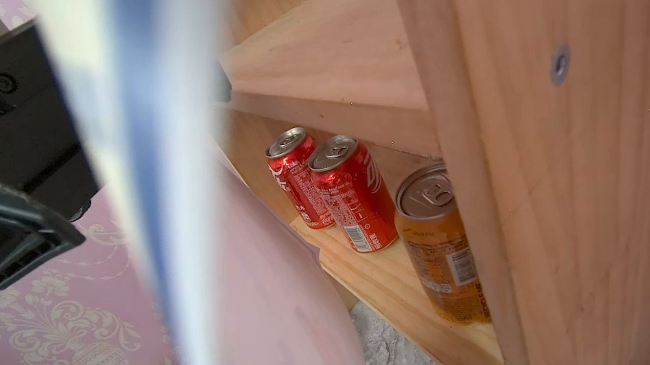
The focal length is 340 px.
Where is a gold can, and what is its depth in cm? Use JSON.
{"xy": [430, 221], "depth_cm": 21.5}
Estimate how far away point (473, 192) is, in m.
0.10
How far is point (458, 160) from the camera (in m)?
0.09
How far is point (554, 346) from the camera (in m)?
0.16
